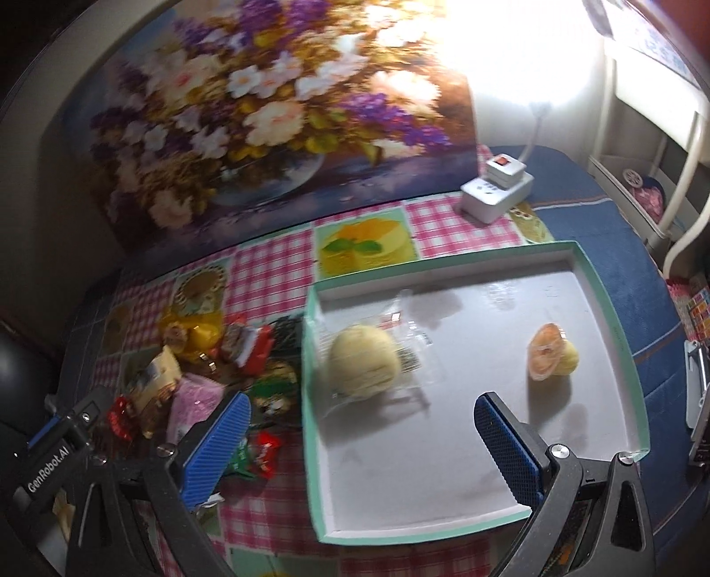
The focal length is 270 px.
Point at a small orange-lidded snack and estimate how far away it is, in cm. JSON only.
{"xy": [550, 353], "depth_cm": 17.1}
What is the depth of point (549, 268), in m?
0.239
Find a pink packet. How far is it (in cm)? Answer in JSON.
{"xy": [195, 402], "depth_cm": 19.3}
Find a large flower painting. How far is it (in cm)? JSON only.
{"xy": [249, 116], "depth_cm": 24.1}
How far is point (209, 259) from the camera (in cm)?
37.2
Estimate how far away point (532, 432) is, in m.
0.072
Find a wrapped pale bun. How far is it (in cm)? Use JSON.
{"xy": [362, 366], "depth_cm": 20.0}
